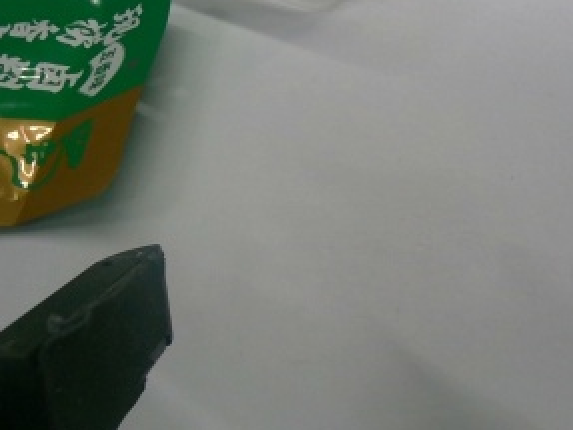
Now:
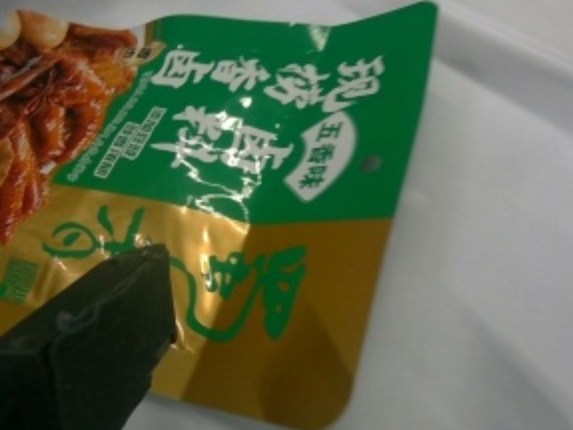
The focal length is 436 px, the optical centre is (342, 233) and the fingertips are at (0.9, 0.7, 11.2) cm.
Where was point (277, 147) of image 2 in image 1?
[71, 73]
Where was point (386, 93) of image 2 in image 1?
[143, 24]
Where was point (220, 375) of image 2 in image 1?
[40, 201]
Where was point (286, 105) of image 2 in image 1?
[76, 46]
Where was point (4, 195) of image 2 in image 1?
out of view
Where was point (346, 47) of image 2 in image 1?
[117, 3]
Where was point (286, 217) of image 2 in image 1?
[79, 109]
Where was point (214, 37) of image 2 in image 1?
[8, 7]
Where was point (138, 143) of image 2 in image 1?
out of view
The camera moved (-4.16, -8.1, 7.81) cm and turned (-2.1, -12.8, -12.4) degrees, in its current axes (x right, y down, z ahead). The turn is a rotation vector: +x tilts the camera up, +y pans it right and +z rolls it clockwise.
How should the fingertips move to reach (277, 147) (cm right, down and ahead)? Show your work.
Match in image 1: (71, 73)
Lens distortion: small
Corrected for the turn = (71, 73) rotated by (2.1, 12.8, 12.4) degrees = (225, 30)
Disparity in y = 30 − 147 = -117 px
Pixels from centre = 30 − 233 = -203 px
Depth = (focal length × move down − pixels from centre × move ahead) / disparity = (436 × (-8.1) − (-203) × 7.81) / (-117) = (-3531.6 − (-1585.43)) / (-117) = -1946.17 / (-117) = 16.6 cm
Right of the camera = (x − centre x) × depth / focal length = (277 − 342) × 16.6 / 436 = -2.5 cm
Down from the camera = (y − centre y) × depth / focal length = (147 − 233) × 16.6 / 436 = -3.3 cm
From the fingertips = (right, down, depth) − fingertips = (-2.5, -3.3, 16.6) − (0.9, 0.7, 11.2) = (-3.4, -4.0, 5.4) cm
Would the fingertips close on that exact spot? no
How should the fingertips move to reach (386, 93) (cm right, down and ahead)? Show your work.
Match in image 1: (143, 24)
Lens distortion: small
Corrected for the turn = (143, 24) rotated by (2.1, 12.8, 12.4) degrees = (296, -9)
Disparity in y = -9 − 93 = -102 px
Pixels from centre = -9 − 233 = -242 px
Depth = (focal length × move down − pixels from centre × move ahead) / disparity = (436 × (-8.1) − (-242) × 7.81) / (-102) = (-3531.6 − (-1890.02)) / (-102) = -1641.58 / (-102) = 16.1 cm
Right of the camera = (x − centre x) × depth / focal length = (386 − 342) × 16.1 / 436 = 1.6 cm
Down from the camera = (y − centre y) × depth / focal length = (93 − 233) × 16.1 / 436 = -5.2 cm
From the fingertips = (right, down, depth) − fingertips = (1.6, -5.2, 16.1) − (0.9, 0.7, 11.2) = (0.7, -5.9, 4.9) cm
Would the fingertips close on that exact spot? no
